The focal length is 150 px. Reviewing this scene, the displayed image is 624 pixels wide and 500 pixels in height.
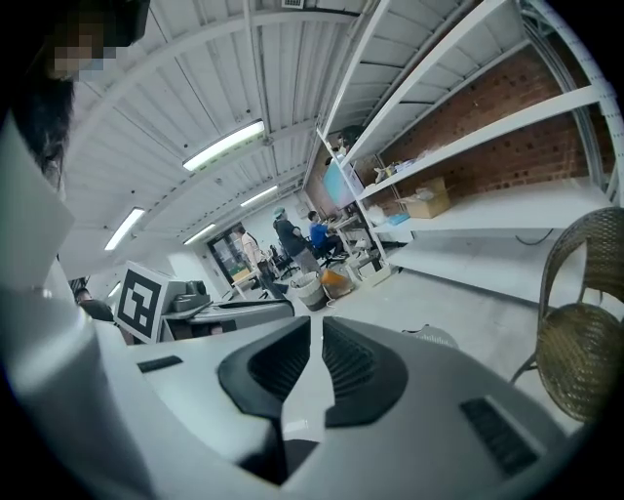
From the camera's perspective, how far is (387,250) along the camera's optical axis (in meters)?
2.365

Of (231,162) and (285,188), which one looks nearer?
(231,162)

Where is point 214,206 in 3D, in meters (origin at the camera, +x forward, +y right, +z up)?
(3.786, -3.057, 1.210)

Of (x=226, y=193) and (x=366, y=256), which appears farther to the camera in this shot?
(x=226, y=193)

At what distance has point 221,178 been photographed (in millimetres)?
2779

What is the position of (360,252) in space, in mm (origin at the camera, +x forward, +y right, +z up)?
(2669, 795, -99)

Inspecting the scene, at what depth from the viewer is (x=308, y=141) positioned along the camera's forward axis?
3.167 meters

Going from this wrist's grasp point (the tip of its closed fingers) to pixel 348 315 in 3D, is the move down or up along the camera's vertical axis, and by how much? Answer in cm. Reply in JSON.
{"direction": "down", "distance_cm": 65.9}

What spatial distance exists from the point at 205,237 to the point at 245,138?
4.902m

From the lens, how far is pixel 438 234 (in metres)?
1.453

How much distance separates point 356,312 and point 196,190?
3788 mm

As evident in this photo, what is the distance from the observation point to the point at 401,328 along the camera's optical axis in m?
0.945

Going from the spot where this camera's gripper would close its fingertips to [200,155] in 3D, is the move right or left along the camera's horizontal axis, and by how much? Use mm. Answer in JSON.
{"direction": "left", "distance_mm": 1501}

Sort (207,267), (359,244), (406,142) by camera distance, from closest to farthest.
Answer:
(406,142) < (359,244) < (207,267)

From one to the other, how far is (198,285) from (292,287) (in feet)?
5.748

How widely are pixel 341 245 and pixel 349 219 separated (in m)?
0.579

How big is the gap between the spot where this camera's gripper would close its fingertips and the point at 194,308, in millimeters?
129

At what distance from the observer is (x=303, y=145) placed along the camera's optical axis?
323.7cm

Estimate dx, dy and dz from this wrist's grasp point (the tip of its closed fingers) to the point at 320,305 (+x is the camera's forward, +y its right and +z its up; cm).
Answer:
(169.5, 4.3, -68.8)

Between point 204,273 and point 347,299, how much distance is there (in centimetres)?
538.1

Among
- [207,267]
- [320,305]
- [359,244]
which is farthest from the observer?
[207,267]

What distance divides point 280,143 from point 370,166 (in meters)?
2.056

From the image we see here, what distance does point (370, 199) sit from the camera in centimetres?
243.2

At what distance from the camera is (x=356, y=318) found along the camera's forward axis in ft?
4.344

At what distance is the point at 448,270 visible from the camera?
37.13 inches

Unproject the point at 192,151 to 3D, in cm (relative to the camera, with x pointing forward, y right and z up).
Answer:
(160.8, -191.6, 146.0)

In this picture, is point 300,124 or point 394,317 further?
point 300,124
